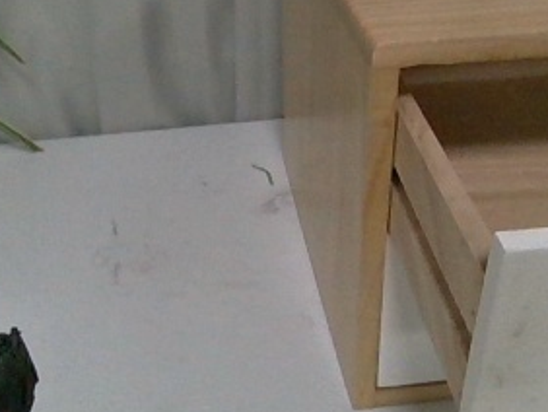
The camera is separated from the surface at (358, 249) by 14 inches.
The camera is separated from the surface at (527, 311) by 9 inches.
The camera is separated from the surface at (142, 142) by 26 inches.
